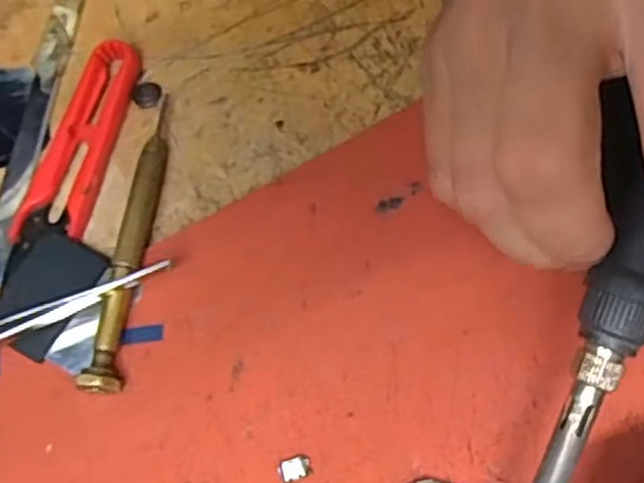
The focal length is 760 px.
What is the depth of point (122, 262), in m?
0.25
